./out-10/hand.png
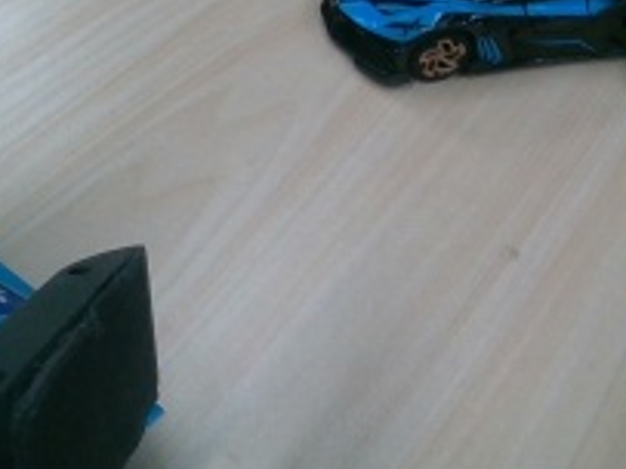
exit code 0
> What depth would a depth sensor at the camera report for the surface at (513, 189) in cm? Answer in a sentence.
Relative to the camera, the surface at (513, 189) sits at a depth of 21.5 cm.
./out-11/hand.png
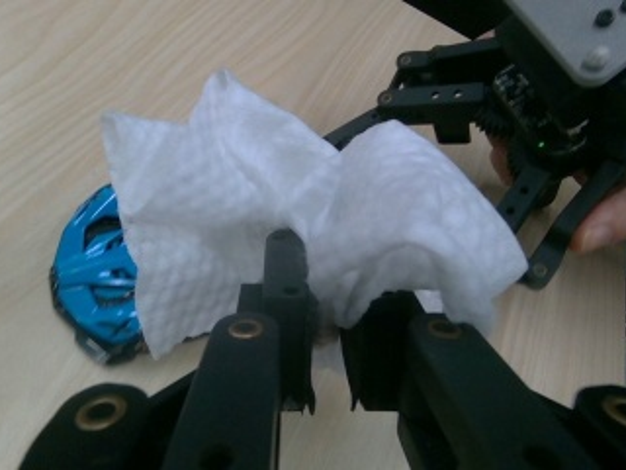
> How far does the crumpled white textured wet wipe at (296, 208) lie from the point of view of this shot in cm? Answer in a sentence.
In camera coordinates, the crumpled white textured wet wipe at (296, 208) has a depth of 9.7 cm.
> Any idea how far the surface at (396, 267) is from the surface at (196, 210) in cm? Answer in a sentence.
The vector from the surface at (396, 267) to the surface at (196, 210) has a length of 4.7 cm.
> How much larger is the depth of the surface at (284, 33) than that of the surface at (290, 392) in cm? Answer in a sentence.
The camera's distance to the surface at (284, 33) is greater than its distance to the surface at (290, 392) by 21.2 cm.
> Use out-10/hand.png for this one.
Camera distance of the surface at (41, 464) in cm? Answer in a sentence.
The camera is separated from the surface at (41, 464) by 7.0 cm.
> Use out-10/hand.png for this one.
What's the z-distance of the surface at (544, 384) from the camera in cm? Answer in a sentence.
Along the camera's viewing axis, the surface at (544, 384) is 18.1 cm out.
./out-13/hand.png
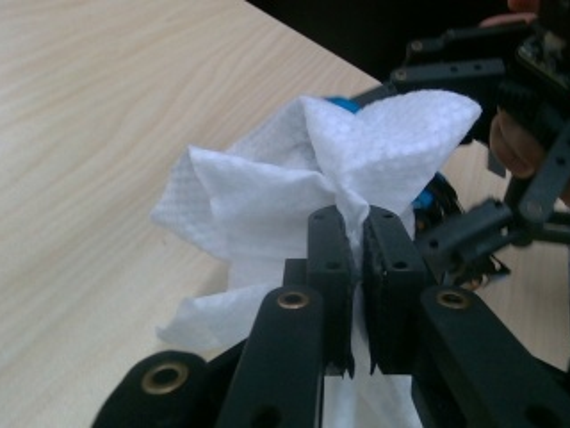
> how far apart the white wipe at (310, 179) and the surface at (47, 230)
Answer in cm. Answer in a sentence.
The white wipe at (310, 179) and the surface at (47, 230) sit about 18.1 cm from each other.
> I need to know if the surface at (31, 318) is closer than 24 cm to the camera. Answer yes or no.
Yes
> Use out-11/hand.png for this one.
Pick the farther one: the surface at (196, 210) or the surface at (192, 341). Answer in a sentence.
Between the surface at (196, 210) and the surface at (192, 341), the object deeper in the scene is the surface at (192, 341).
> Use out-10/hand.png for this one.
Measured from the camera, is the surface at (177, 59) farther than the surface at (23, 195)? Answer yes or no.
Yes
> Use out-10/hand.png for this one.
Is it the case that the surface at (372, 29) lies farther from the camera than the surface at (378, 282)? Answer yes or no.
Yes
